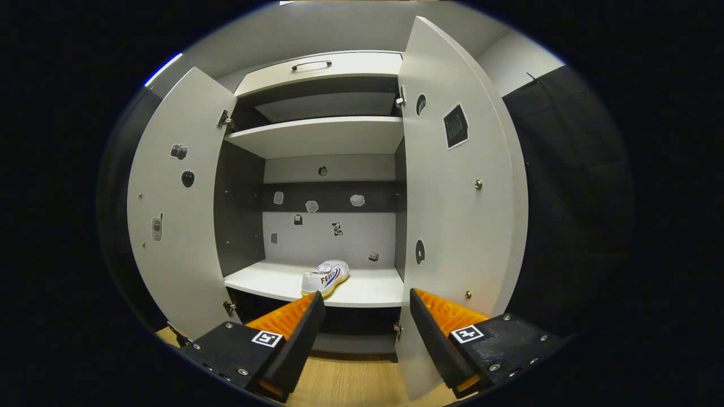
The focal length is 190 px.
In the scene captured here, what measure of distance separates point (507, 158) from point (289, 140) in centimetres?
52.3

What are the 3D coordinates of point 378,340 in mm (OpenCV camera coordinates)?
(43, 442, 394)

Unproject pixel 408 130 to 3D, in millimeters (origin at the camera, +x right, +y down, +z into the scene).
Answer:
(84, -166, 304)

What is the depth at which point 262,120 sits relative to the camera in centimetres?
52.4

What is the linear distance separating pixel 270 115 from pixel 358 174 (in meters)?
0.433

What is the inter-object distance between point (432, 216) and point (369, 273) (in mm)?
402

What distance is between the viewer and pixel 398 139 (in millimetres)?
479

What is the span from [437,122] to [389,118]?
231 millimetres

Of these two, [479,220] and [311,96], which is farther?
[311,96]

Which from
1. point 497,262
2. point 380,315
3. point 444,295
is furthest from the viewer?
point 380,315

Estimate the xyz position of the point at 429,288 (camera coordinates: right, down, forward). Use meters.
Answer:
(0.084, 0.116, 0.197)

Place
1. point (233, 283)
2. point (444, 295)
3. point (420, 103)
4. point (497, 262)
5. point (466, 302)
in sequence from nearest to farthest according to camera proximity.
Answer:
point (497, 262)
point (466, 302)
point (444, 295)
point (420, 103)
point (233, 283)

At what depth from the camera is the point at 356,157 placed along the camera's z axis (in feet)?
2.064

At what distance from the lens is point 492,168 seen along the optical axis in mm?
97

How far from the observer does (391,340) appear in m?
0.388

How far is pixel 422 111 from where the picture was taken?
0.220 m

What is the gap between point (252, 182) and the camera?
0.551 metres

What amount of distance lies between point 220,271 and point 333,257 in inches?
15.69

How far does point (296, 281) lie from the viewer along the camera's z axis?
45.6 cm

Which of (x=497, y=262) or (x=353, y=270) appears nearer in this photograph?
(x=497, y=262)

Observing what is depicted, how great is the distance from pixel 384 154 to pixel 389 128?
0.223 meters

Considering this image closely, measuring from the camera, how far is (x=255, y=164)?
55.8 centimetres

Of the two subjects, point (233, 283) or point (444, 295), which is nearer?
point (444, 295)
